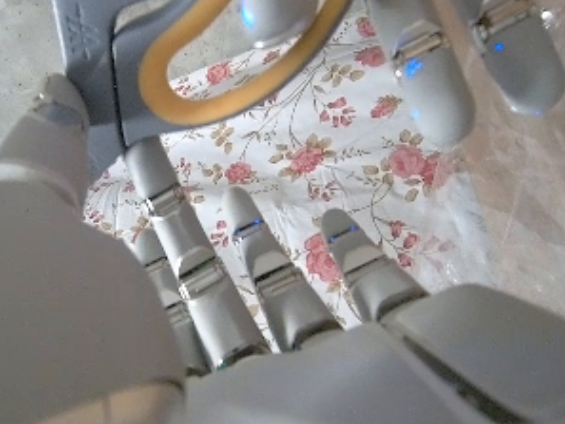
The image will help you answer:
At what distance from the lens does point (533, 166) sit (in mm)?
481

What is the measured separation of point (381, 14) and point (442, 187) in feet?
1.95

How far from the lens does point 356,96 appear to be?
2.732 feet

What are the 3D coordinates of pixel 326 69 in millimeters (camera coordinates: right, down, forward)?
(70, -244, 871)

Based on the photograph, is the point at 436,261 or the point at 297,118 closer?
the point at 436,261

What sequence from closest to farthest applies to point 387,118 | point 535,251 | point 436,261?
point 535,251
point 436,261
point 387,118

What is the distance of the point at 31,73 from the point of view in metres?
1.02

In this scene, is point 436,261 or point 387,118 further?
point 387,118

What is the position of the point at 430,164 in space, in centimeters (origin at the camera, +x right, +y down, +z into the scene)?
(21.9, -6.4, 74.4)

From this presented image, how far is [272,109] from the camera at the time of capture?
863mm

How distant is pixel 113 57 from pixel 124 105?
0.01 meters

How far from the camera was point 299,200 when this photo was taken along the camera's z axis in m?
0.75

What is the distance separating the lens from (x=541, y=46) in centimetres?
14.4

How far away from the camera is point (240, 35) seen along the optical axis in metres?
1.01

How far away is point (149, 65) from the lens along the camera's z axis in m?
0.12

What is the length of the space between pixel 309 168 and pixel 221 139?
0.19 meters

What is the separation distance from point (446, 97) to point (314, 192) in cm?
61.1

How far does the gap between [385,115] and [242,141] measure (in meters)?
0.26

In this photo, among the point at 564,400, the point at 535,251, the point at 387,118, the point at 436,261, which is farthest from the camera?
the point at 387,118

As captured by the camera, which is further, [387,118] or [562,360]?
[387,118]

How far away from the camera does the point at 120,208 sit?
0.80 meters

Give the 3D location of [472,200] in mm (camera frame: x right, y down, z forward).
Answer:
(250, -10, 666)

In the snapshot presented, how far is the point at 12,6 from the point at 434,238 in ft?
3.14
